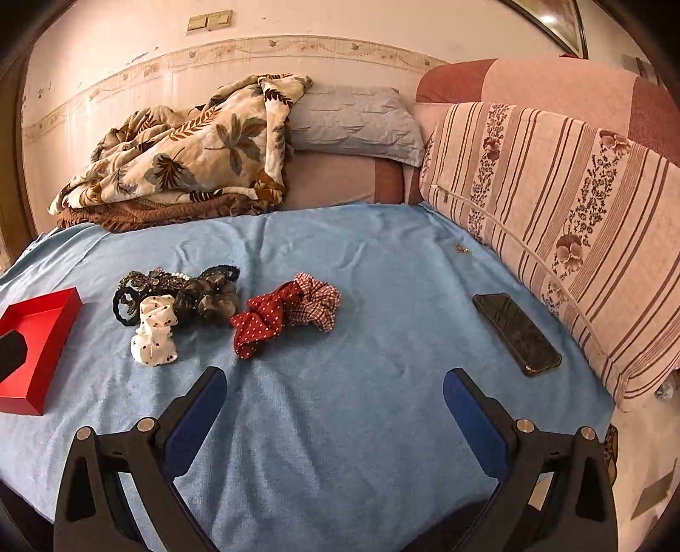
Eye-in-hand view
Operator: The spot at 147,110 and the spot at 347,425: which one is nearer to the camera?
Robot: spot at 347,425
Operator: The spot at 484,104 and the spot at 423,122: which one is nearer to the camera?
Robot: spot at 484,104
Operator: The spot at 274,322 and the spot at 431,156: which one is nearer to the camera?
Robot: spot at 274,322
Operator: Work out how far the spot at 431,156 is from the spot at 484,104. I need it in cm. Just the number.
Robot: 23
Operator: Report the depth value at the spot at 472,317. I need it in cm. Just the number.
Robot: 32
